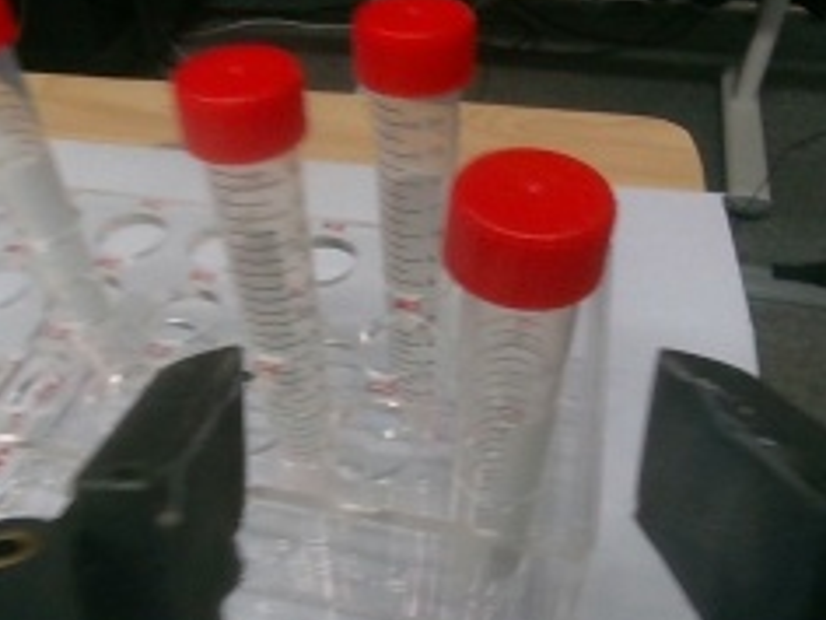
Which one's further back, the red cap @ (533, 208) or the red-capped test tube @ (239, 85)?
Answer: The red-capped test tube
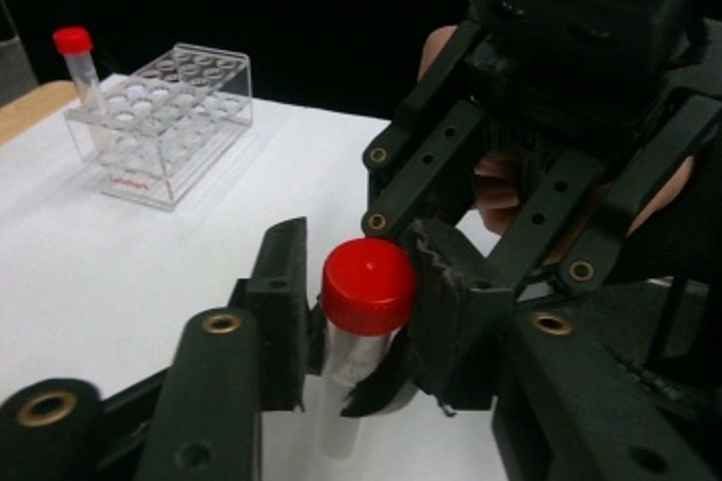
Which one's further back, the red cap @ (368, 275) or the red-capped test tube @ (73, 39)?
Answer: The red-capped test tube
